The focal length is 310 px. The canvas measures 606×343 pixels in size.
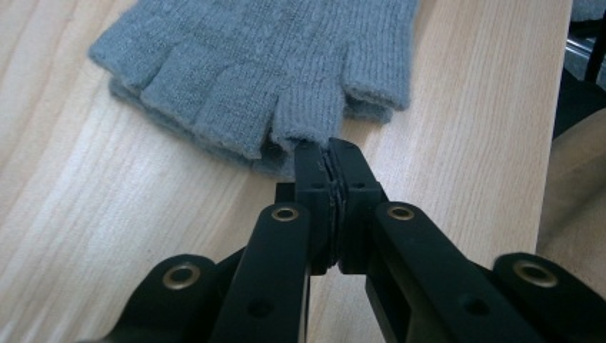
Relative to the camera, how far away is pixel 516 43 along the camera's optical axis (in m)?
0.165

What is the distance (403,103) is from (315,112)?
0.038 metres

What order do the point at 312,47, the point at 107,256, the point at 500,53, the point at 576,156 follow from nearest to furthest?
the point at 107,256, the point at 312,47, the point at 500,53, the point at 576,156

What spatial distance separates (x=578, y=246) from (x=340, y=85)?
0.552ft

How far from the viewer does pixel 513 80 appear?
0.159 meters

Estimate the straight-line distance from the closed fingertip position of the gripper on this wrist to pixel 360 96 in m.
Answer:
0.043

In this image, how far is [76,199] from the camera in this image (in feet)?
0.396

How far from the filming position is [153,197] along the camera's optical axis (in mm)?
124

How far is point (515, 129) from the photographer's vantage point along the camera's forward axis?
5.98 inches

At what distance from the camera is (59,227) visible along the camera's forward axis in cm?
11.7

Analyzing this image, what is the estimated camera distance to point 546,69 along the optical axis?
0.163 m

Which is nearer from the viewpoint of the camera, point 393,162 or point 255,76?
point 255,76

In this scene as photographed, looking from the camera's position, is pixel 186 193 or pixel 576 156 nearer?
pixel 186 193

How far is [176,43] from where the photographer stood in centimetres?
13.1

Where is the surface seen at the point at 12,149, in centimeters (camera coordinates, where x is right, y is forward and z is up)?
(-11.6, 12.3, 0.9)

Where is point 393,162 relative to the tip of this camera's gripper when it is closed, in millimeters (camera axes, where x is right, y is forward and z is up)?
(31, 26, 12)

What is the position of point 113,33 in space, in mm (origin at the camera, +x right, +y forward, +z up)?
(-78, 126, 57)

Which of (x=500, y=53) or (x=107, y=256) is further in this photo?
(x=500, y=53)

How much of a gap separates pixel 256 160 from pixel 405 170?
2.61 inches

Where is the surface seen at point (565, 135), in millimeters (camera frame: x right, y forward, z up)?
(190, 223, 27)

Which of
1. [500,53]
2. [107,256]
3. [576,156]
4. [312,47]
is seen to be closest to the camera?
[107,256]

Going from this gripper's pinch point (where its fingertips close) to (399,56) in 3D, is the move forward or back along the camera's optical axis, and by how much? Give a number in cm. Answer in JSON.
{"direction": "forward", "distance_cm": 2.1}

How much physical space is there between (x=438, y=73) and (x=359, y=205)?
0.349 ft

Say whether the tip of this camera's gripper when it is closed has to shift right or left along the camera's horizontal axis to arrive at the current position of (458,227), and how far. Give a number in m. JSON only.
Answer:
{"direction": "right", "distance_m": 0.059}

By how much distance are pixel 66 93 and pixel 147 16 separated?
0.157 feet

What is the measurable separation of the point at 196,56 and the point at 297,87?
0.048 metres

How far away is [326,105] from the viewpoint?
115mm
